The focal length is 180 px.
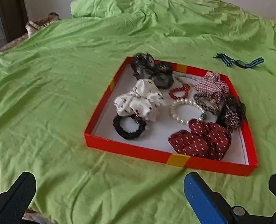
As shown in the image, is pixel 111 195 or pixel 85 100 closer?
pixel 111 195

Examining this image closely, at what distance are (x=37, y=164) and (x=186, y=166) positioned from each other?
20.7 centimetres

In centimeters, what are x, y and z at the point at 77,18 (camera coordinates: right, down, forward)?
(-24.8, -41.6, 65.6)

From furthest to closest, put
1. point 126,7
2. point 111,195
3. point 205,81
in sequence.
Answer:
point 126,7 > point 205,81 > point 111,195

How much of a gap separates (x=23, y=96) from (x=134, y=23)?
0.502 metres

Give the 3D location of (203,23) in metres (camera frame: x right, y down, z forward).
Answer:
(0.267, -0.341, 0.587)

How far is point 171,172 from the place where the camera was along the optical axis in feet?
0.730

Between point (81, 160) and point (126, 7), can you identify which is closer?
point (81, 160)

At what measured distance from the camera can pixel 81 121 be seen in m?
0.281

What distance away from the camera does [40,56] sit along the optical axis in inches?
17.27

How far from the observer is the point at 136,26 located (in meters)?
0.626

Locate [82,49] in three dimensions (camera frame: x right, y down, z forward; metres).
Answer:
(-0.162, -0.191, 0.489)

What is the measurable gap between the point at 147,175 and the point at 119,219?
0.219ft

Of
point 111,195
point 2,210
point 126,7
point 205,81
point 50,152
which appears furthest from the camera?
point 126,7

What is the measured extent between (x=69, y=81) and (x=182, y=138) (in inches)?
10.67

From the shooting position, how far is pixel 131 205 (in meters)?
0.187

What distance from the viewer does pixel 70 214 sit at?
172 mm

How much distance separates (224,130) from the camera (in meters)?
0.241

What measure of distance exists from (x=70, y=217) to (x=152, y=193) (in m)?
0.106

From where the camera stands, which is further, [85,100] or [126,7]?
[126,7]

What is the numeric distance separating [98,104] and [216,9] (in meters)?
0.642

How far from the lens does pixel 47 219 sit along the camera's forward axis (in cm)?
18.3

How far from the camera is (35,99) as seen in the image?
30.9cm
